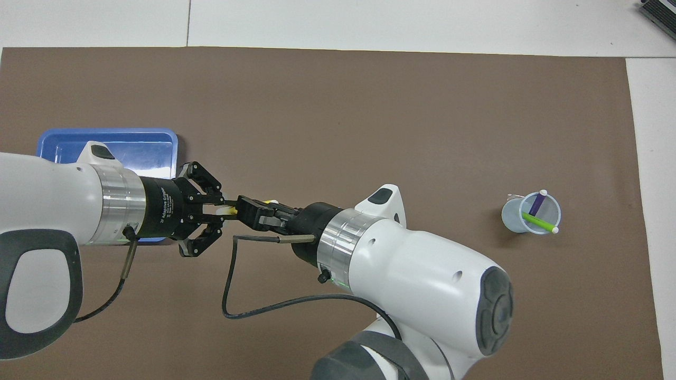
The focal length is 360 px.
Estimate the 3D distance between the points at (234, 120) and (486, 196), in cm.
64.9
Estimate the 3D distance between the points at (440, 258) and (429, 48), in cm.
77.7
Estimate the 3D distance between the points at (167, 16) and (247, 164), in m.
0.450
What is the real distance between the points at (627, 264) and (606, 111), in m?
0.384
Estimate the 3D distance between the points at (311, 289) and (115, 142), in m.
0.599
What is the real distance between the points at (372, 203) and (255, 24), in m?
0.742
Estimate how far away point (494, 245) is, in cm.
86.2
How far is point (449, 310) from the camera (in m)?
0.286
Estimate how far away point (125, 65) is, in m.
0.923
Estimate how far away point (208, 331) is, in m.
0.826
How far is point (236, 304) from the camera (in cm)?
84.0
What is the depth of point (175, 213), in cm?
44.5
